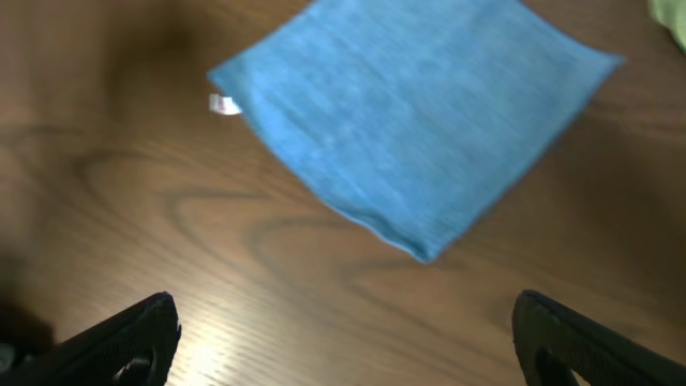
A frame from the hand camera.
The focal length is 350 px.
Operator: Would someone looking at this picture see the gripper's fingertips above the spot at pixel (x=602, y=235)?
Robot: no
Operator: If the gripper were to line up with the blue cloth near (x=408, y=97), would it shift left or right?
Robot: right
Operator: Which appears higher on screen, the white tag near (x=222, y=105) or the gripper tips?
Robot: the white tag near (x=222, y=105)
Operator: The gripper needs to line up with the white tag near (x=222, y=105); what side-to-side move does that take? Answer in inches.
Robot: 5.0 inches left
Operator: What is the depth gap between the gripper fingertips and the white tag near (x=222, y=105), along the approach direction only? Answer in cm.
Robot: around 30.4 centimeters
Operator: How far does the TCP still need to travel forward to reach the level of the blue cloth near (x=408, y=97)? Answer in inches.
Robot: around 11.7 inches
